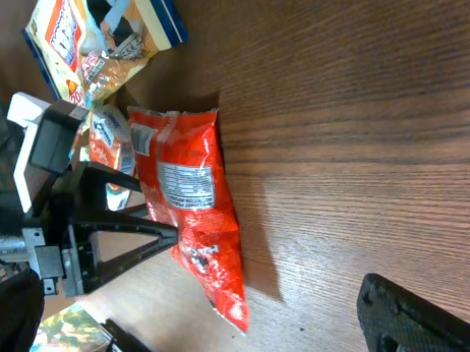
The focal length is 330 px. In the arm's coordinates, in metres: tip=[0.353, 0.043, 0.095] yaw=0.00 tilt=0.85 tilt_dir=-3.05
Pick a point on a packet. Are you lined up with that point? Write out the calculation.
Packet: pixel (193, 210)
Going straight down, the gripper lands at: (368, 171)
Offset right in the picture: about -0.096 m
Offset up in the picture: about -0.061 m
Picture right, in the arm's axes = (cos(yaw), sin(yaw)) = (cos(0.00), sin(0.00)) = (1.000, 0.000)
Picture up, in the arm's axes = (-sin(yaw), cos(yaw)) = (0.000, 1.000)
Move = offset right * picture right + offset up * picture up = -0.096 * (1.000, 0.000) + (-0.061) * (0.000, 1.000) = (-0.096, -0.061) m
Target = tip + move = (0.353, 0.043) + (-0.096, -0.061) = (0.257, -0.018) m
Length of the move = sqrt((-0.096)^2 + (-0.061)^2) = 0.114 m
Lined up (within 0.02 m)? 0.114 >= 0.02, so no
